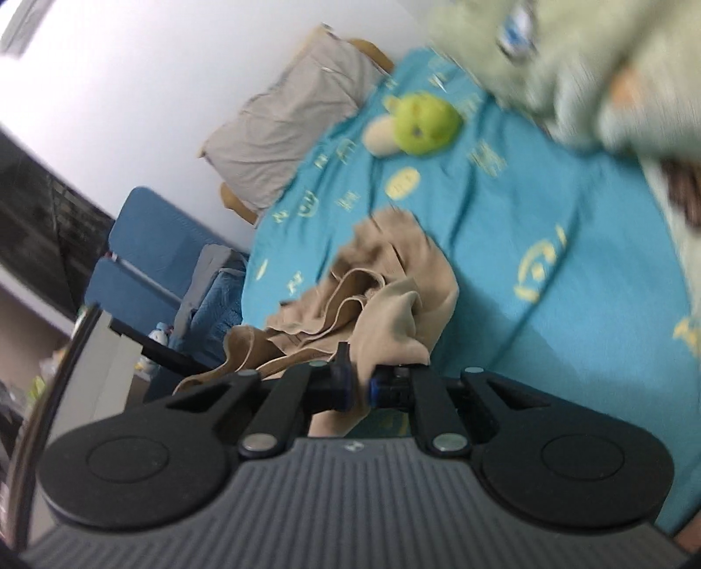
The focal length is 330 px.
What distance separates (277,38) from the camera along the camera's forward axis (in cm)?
100.8

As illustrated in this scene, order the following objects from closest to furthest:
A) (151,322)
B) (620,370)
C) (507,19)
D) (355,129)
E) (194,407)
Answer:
(194,407), (620,370), (507,19), (355,129), (151,322)

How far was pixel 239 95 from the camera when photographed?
1098mm

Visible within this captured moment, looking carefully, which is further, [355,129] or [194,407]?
[355,129]

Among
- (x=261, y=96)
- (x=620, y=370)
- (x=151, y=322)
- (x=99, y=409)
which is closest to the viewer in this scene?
(x=620, y=370)

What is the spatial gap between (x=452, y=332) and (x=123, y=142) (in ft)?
4.856

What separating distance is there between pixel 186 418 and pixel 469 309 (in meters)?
0.276

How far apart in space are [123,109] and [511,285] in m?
1.510

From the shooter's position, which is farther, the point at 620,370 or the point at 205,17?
the point at 205,17

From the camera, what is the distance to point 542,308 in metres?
0.241

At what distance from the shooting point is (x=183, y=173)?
3.983 feet

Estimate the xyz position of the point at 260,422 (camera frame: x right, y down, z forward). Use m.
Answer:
(-0.022, 0.034, 0.065)

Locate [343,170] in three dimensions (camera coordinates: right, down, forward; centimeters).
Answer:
(-3.0, -23.8, 74.1)

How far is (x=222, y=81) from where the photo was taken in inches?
41.36

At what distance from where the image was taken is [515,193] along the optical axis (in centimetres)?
34.5

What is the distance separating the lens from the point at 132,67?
90.3 cm

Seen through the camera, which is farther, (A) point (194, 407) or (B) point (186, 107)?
(B) point (186, 107)

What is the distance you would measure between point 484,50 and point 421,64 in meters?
0.668

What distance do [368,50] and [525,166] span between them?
95.8 cm

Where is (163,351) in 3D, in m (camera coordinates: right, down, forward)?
(-0.576, 0.240, 0.829)

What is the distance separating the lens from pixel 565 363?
20.2cm

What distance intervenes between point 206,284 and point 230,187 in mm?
379

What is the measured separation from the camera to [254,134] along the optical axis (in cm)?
102.2
